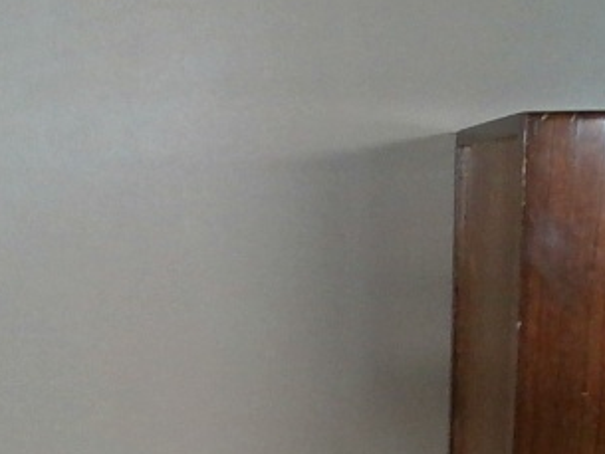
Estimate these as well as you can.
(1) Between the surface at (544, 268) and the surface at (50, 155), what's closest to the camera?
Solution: the surface at (544, 268)
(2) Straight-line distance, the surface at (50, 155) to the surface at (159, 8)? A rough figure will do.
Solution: ~6 in
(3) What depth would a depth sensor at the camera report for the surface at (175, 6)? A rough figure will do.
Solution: ~25 in
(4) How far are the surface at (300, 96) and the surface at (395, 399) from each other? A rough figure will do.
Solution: ~10 in
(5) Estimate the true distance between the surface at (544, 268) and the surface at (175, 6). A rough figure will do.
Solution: ~15 in
